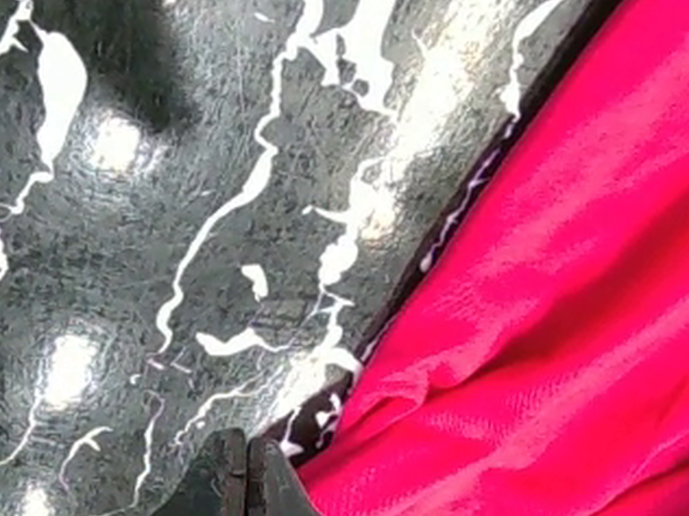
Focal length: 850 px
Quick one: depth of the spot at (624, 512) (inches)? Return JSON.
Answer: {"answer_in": 11.9}
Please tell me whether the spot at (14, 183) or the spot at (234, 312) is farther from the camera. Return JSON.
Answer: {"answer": "spot at (234, 312)"}
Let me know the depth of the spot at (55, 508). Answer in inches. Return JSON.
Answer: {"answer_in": 9.1}
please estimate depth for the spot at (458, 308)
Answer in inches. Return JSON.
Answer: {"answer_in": 8.5}
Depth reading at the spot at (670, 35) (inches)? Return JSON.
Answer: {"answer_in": 7.2}
